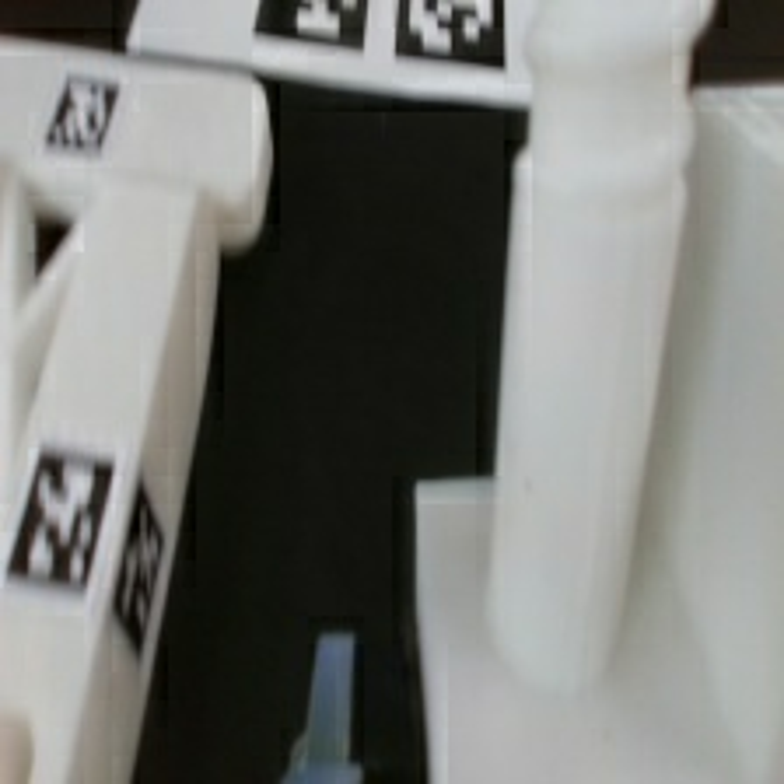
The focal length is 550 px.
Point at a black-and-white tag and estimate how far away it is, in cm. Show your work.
Pixel: (54, 544)
Endpoints: (25, 510), (100, 529)
Apparent size = sqrt((100 - 25)^2 + (529 - 510)^2) = 77 px
Real size ≈ 1.9 cm
Distance = focal length * real size / apparent size = 550 * 1.9 / 77 = 13.6 cm
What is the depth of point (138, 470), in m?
0.14
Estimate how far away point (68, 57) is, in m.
0.20
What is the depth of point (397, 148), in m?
0.22
